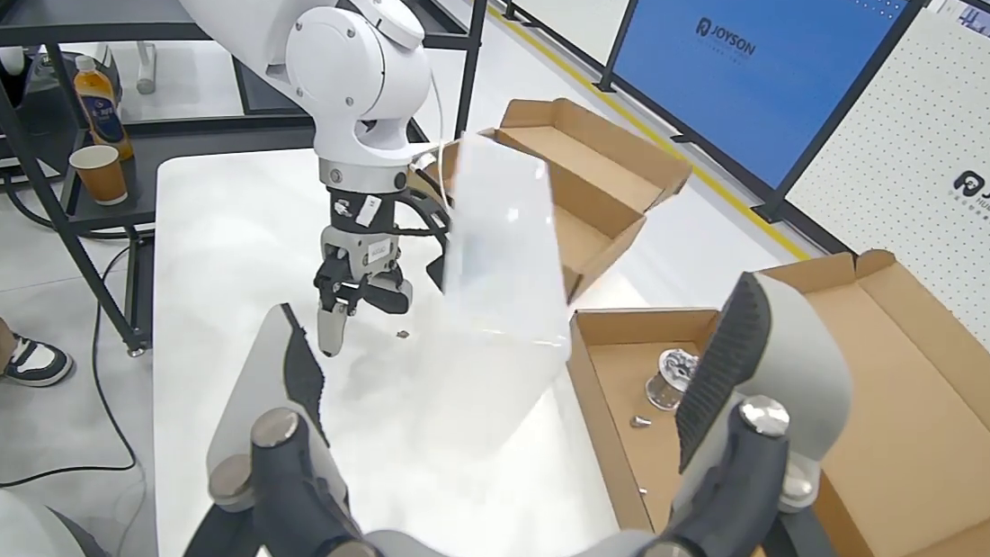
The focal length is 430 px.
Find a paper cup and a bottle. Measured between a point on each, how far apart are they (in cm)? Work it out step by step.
Paper cup: pixel (93, 172), depth ≈ 74.1 cm
Bottle: pixel (98, 105), depth ≈ 80.4 cm
Difference across the image ≈ 16.2 cm
Depth difference = 80.4 − 74.1 = 6.3 cm
Total distance = √(difference across the image² + depth difference²) = √(16.2² + 6.3²) = 17.4 cm
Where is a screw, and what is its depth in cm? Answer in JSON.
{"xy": [636, 418], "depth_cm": 47.4}
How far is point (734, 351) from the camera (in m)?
0.089
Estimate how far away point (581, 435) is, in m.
0.458
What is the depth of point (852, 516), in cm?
36.4
